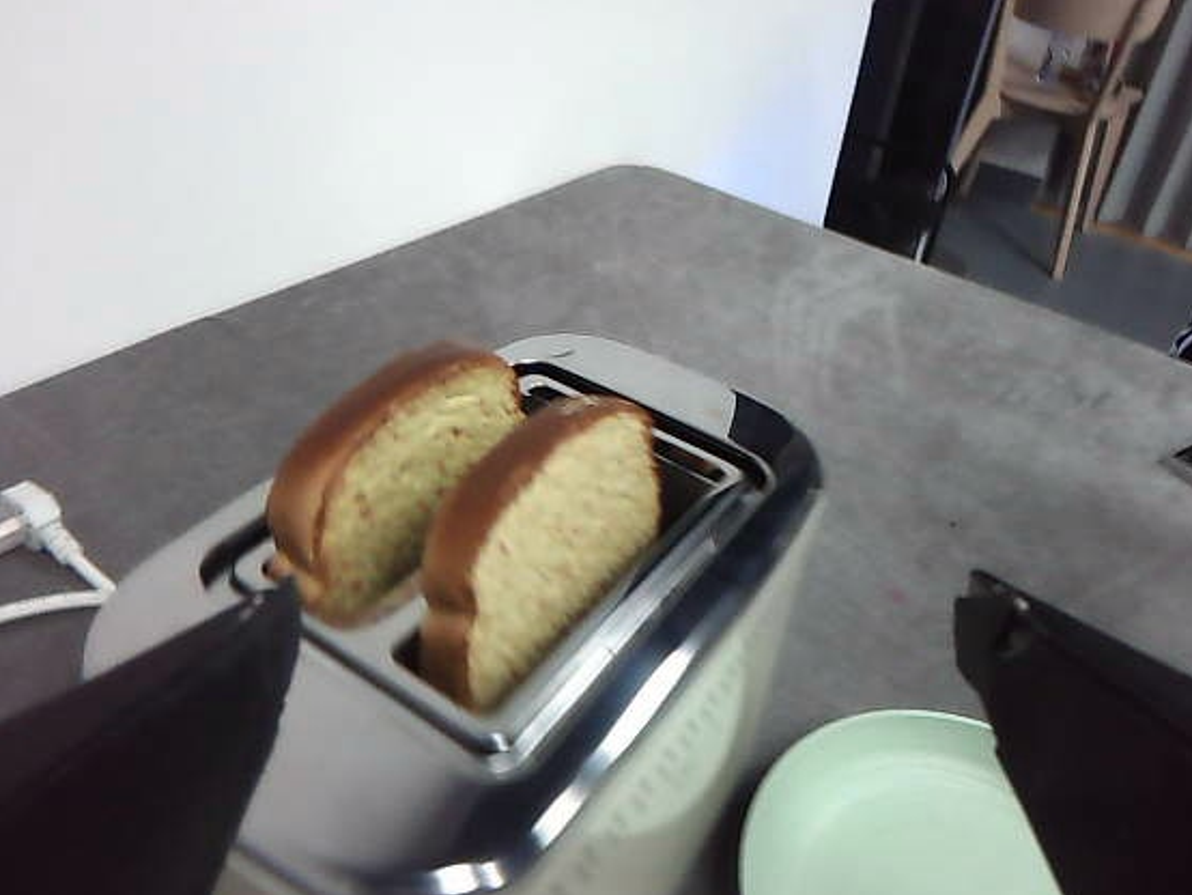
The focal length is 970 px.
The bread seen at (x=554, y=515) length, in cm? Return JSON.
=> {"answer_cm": 10.5}
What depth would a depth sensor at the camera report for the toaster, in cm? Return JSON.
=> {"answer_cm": 25.0}
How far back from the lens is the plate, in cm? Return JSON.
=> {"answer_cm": 45.9}
